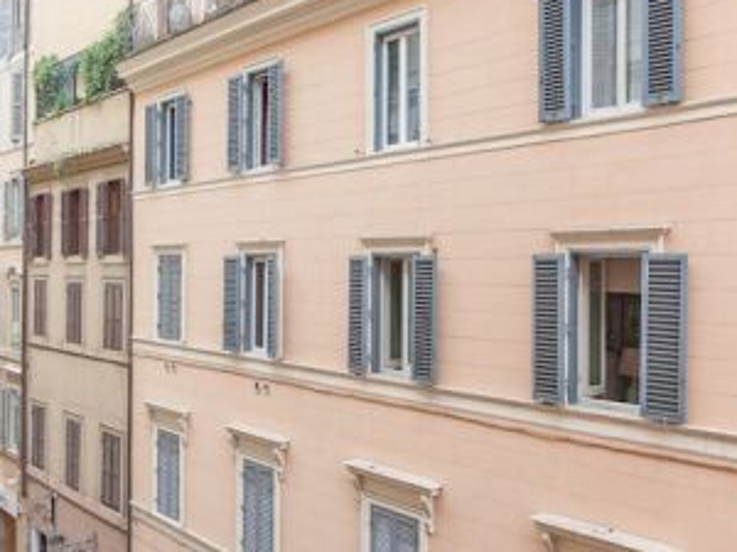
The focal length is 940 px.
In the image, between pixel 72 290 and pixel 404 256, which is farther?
pixel 72 290

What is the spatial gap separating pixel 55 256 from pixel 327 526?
42.7 feet

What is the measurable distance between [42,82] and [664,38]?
19246 millimetres

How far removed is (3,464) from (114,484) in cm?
868

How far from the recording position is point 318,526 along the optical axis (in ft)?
46.9

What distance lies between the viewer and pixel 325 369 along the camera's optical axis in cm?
1414

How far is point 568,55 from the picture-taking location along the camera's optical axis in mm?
10305

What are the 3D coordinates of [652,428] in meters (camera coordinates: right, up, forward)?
(2.83, -1.53, 9.72)

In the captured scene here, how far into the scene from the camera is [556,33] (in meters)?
10.4

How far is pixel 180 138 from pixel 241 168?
7.98 feet

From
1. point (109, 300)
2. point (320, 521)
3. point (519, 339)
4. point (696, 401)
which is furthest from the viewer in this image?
point (109, 300)

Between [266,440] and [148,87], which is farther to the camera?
[148,87]

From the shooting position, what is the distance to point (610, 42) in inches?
402

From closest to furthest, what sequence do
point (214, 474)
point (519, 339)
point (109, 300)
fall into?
point (519, 339)
point (214, 474)
point (109, 300)

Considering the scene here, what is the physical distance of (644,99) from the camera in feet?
31.8

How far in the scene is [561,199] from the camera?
1054 centimetres

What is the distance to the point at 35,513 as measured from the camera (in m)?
24.9

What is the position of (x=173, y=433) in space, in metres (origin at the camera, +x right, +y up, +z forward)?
(-3.83, -3.06, 18.12)

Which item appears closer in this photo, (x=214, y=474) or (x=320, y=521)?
(x=320, y=521)

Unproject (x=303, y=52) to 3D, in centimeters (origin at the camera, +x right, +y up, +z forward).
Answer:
(-104, 351, 1462)

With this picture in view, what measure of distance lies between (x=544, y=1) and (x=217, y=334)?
8.77 m

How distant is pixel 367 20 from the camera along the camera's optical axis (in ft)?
43.9

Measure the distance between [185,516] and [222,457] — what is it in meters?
1.87
